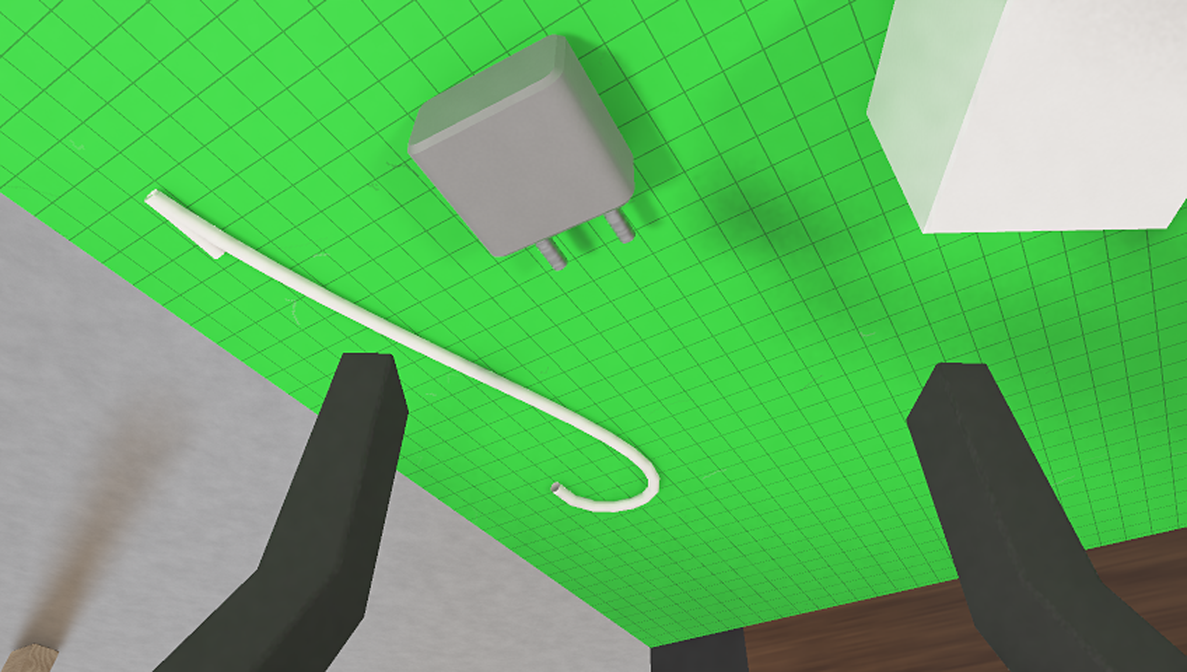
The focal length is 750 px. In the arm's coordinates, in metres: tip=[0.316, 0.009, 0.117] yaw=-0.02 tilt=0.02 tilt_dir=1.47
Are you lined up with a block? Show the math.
Block: pixel (1035, 112)
Spot straight below the gripper: (639, 78)
Gap right in the image ≈ 0.062 m
Gap up in the image ≈ 0.018 m (measured parallel to the ground, though from here the point appears below the landing spot)
Image right, in the arm's axes = (cos(yaw), sin(yaw)) = (cos(-0.02), sin(-0.02)) = (1.000, -0.020)
Image up, in the arm's axes = (-sin(yaw), cos(yaw)) = (0.020, 1.000)
Move = gap right × image right + gap up × image up = 0.062 × (1.000, -0.020) + 0.018 × (0.020, 1.000) = (0.062, 0.017) m
Goal = tip + move = (0.316, 0.009) + (0.062, 0.017) = (0.378, 0.026) m
Distance to move = √(0.062² + 0.017²) = 0.064 m
Lined up (within 0.02 m)? 0.064 ≥ 0.02, so no
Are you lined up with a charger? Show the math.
Charger: pixel (527, 151)
Spot straight below the gripper: (639, 78)
Gap right in the image ≈ -0.024 m
Gap up in the image ≈ -0.006 m
Image right, in the arm's axes = (cos(yaw), sin(yaw)) = (cos(-0.02), sin(-0.02)) = (1.000, -0.020)
Image up, in the arm's axes = (-sin(yaw), cos(yaw)) = (0.020, 1.000)
Move = gap right × image right + gap up × image up = -0.024 × (1.000, -0.020) + (-0.006) × (0.020, 1.000) = (-0.024, -0.006) m
Goal = tip + move = (0.316, 0.009) + (-0.024, -0.006) = (0.292, 0.003) m
Distance to move = √((-0.024)² + (-0.006)²) = 0.025 m
Lined up (within 0.02 m)? 0.025 ≥ 0.02, so no
